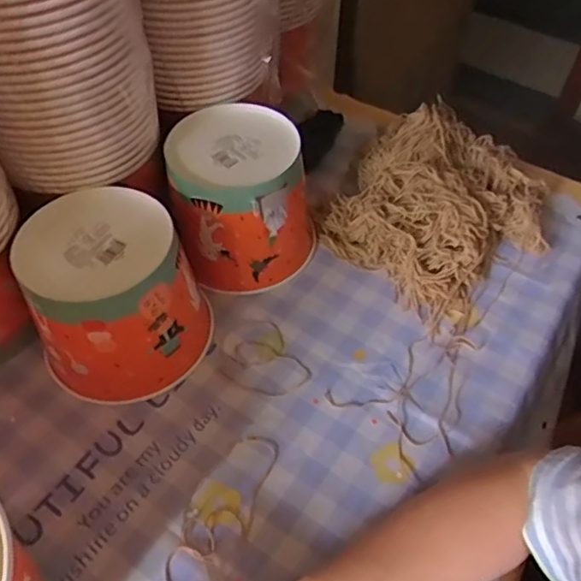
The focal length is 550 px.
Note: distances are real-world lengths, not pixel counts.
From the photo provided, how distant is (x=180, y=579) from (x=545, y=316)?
443 millimetres

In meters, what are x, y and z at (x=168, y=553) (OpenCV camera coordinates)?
(-0.096, 0.206, 0.435)

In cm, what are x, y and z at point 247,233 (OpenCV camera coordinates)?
(-4.2, -5.6, 54.1)

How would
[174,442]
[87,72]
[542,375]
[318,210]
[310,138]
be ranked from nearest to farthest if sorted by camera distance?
[87,72] < [174,442] < [542,375] < [318,210] < [310,138]

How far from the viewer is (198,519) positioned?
44.7cm

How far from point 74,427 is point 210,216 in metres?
0.229

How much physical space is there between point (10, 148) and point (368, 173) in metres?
0.396

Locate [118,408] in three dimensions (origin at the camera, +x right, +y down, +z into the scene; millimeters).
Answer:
(-159, 109, 512)

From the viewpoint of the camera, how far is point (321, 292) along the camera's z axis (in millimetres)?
603

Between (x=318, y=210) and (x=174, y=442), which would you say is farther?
(x=318, y=210)

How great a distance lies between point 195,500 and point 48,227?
0.264 meters

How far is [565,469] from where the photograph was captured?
0.386 m

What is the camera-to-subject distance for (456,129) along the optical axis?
28.09 inches

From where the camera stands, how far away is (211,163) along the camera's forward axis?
1.769 feet

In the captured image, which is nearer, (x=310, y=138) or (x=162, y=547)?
(x=162, y=547)

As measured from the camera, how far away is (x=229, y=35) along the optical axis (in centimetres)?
53.1

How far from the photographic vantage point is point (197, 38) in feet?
1.699

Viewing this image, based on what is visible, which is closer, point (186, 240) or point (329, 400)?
point (329, 400)

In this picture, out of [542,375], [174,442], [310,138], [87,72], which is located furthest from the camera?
[310,138]

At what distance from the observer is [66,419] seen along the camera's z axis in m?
0.503

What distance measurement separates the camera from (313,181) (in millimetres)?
727

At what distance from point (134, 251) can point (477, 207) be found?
371 millimetres

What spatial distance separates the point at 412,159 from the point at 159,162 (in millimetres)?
295
